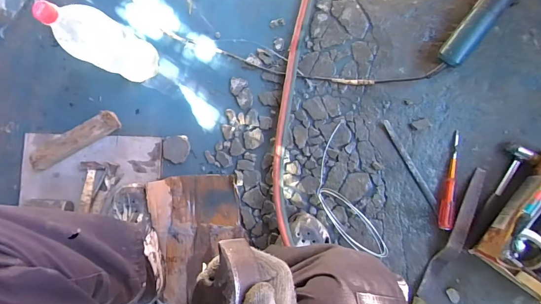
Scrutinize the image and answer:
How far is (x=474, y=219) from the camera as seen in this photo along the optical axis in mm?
654

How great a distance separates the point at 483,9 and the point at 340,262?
603 millimetres

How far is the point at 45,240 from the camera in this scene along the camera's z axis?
434 mm

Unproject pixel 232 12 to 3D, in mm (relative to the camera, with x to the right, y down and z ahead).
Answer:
(-89, -328, 764)

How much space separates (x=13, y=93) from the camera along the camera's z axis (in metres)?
0.84

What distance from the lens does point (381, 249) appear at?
2.256 feet

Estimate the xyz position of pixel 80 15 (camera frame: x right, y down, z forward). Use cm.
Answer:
(-31.9, -23.0, 54.9)

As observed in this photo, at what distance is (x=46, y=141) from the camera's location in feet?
2.62

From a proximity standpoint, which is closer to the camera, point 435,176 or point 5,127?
point 435,176

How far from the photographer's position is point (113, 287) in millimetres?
587

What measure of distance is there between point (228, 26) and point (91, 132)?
39.7 centimetres

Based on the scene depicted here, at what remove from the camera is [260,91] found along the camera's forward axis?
2.448 ft

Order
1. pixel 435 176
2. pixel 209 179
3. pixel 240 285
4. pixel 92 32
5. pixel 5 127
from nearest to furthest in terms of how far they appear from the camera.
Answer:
pixel 240 285
pixel 92 32
pixel 435 176
pixel 209 179
pixel 5 127

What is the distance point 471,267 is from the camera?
2.227ft

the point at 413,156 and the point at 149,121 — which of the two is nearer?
the point at 413,156

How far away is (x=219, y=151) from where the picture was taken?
0.75 meters

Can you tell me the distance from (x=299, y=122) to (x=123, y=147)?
41.8 centimetres

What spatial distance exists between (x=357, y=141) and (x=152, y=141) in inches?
18.38

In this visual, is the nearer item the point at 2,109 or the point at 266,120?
the point at 266,120

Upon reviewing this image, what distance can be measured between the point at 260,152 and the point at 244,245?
47.5 centimetres

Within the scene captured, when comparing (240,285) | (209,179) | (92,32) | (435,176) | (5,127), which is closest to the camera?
(240,285)

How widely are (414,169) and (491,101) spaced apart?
0.703 ft

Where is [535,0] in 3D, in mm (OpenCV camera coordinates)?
(551, -316, 668)
